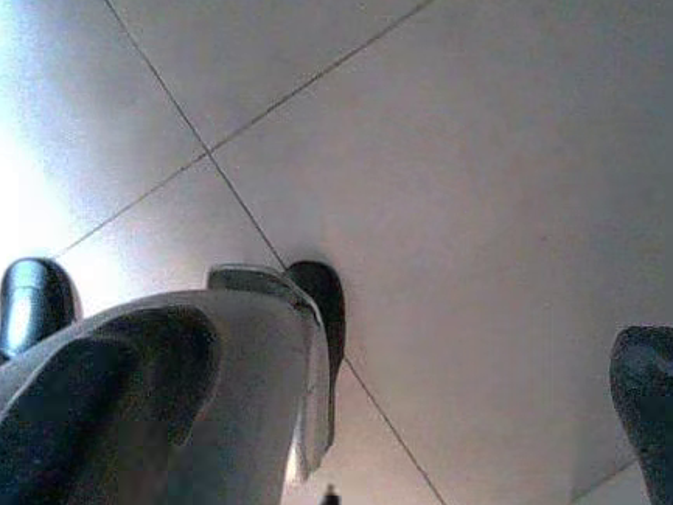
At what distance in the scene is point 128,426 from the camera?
73 mm

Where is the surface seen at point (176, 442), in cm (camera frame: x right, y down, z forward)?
(-2.4, 2.8, 9.2)

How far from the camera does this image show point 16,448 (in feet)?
0.20

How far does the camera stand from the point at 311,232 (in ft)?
1.97

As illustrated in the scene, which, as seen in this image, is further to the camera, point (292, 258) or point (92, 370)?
point (292, 258)

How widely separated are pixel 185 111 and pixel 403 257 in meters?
0.24

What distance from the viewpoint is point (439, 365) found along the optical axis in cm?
60.0

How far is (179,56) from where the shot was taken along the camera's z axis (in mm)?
598

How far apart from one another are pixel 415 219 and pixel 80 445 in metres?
0.54

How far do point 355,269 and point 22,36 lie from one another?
37.3 cm

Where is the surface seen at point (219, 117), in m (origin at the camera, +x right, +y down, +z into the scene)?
(-0.108, -0.125, 0.599)

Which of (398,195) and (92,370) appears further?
(398,195)

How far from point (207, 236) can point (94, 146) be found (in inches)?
5.29

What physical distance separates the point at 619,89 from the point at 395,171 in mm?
218

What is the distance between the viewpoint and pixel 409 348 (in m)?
0.60

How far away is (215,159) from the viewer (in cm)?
60.2

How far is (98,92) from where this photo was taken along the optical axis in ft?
1.98

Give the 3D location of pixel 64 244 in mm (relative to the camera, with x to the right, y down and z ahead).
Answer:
(-259, -7, 615)

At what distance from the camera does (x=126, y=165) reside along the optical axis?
60.7 cm

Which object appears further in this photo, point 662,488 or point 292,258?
point 292,258

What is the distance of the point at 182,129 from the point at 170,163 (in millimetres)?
34
